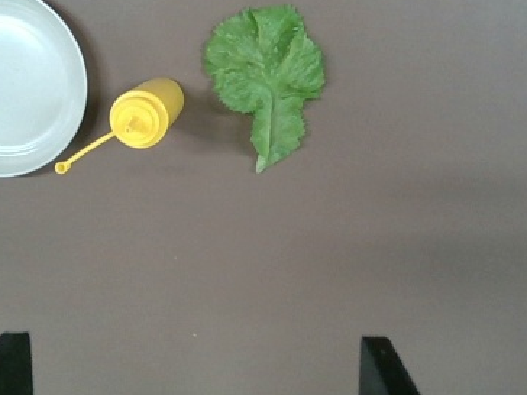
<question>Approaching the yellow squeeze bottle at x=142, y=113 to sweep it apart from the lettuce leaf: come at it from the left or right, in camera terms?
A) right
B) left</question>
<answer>A</answer>
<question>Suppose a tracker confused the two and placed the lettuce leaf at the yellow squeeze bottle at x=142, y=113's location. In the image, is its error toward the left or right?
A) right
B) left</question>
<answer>B</answer>
